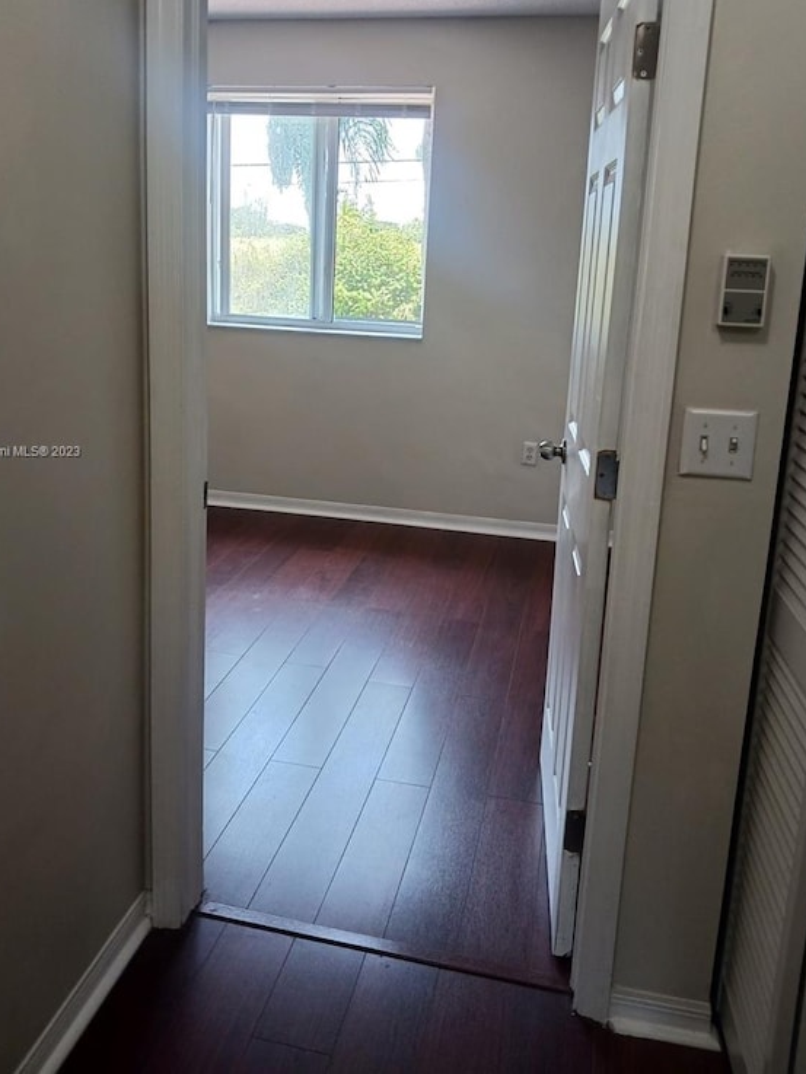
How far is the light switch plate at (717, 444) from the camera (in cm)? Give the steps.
Opposite edges: (681, 444), (755, 444)
Actual size ≈ 12.0 cm
Size in pixels = 755 - 681 = 74 px
Focal length ≈ 940 px
Depth = focal length · actual size / size in pixels = 940 · 12.0 / 74 = 152.4 cm
